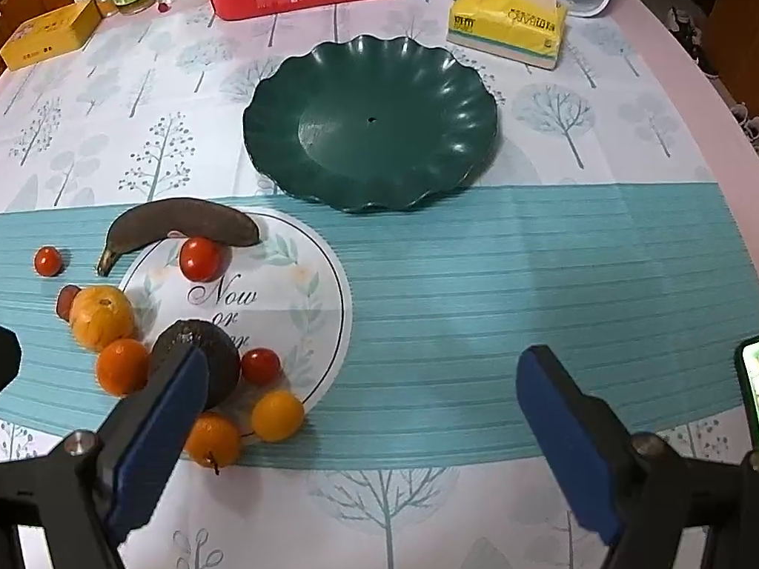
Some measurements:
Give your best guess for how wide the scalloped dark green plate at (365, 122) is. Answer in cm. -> Roughly 24.1 cm.
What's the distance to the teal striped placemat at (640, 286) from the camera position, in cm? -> That's 32.3 cm.
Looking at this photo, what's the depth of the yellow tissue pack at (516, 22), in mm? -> It's about 455 mm away.
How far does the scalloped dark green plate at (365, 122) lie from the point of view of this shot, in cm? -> It's roughly 43.2 cm from the lens.
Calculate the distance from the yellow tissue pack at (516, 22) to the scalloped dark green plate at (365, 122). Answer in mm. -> 218 mm or so.
